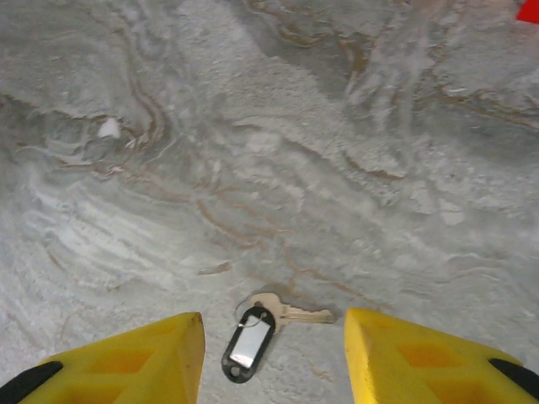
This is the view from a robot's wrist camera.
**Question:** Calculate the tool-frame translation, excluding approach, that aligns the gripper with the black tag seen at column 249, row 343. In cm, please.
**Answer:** Left by 1.4 centimetres, down by 9.4 centimetres.

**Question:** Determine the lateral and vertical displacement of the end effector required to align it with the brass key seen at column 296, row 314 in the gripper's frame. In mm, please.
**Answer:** Right by 15 millimetres, down by 74 millimetres.

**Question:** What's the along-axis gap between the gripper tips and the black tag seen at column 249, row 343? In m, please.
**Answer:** 0.077 metres.

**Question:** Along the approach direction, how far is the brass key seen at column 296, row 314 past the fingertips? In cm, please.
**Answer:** 8.1 centimetres.

